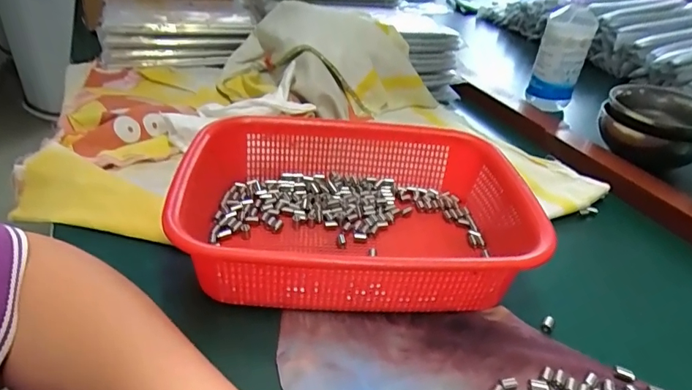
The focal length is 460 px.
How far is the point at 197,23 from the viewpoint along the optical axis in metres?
0.74

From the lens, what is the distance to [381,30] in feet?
2.07

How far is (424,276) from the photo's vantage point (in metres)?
0.32

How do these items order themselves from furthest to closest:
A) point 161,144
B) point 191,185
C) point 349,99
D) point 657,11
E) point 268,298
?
point 657,11 > point 349,99 > point 161,144 > point 191,185 > point 268,298

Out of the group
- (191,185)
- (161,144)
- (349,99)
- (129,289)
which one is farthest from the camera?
(349,99)

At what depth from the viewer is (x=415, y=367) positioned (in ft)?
1.04

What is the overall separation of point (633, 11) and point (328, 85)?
2.432 ft

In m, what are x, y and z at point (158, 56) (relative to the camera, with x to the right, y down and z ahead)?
(-0.304, -0.224, 0.736)

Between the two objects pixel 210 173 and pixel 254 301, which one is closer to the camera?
pixel 254 301

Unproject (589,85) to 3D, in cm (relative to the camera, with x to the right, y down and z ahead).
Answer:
(51.4, -23.0, 97.1)

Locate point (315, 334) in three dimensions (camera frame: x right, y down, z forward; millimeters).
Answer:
(-22, 100, 327)

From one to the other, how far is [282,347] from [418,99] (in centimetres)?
47.9

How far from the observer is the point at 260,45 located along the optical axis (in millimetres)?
714

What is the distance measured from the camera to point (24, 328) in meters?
0.24

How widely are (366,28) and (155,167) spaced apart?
330 millimetres

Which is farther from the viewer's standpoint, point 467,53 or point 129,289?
point 467,53

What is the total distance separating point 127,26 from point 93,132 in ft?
0.75

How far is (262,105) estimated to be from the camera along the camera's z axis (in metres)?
0.53

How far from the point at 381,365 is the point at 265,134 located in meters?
0.25

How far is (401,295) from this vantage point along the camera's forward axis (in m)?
0.33

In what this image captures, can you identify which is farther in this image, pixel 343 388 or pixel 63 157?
pixel 63 157

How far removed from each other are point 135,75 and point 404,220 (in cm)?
51.8

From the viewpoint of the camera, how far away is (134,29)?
674mm
